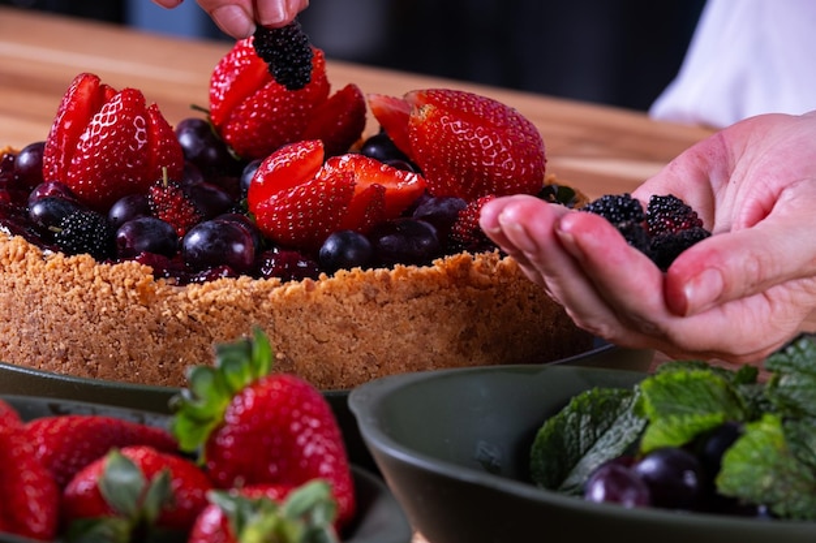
* **d(the strawberry at (x=261, y=425), the dark grape at (x=218, y=246)) (inches):** 5
* **depth to the spot at (x=460, y=289) (inches):** 21
* **closest between the strawberry at (x=261, y=425) and the spot at (x=501, y=440):** strawberry at (x=261, y=425)
